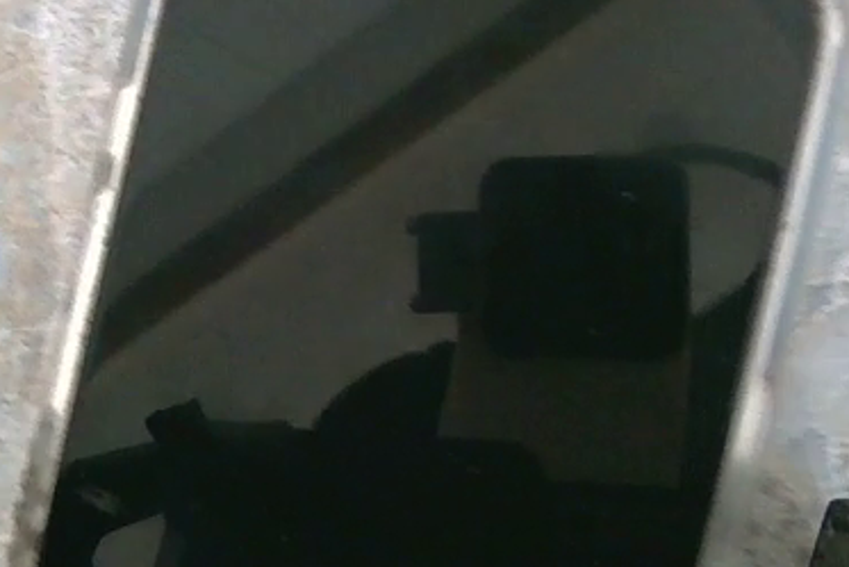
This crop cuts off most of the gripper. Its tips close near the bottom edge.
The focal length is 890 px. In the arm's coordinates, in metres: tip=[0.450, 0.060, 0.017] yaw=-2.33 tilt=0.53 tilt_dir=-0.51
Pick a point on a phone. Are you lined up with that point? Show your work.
Phone: at (470, 126)
Spot straight below the gripper: (403, 554)
Gap right in the picture ≈ 0.008 m
Gap up in the picture ≈ 0.045 m
Picture right, in the arm's axes = (cos(yaw), sin(yaw)) = (cos(-2.33), sin(-2.33)) = (-0.688, -0.725)
Picture up, in the arm's axes = (-sin(yaw), cos(yaw)) = (0.725, -0.688)
Move = gap right × picture right + gap up × picture up = 0.008 × (-0.688, -0.725) + 0.045 × (0.725, -0.688) = (0.027, -0.037) m
New position = tip + move = (0.450, 0.060) + (0.027, -0.037) = (0.477, 0.023) m
Length of the move = √(0.027² + (-0.037)²) = 0.046 m
Lined up (within 0.02 m)? 0.046 ≥ 0.02, so no
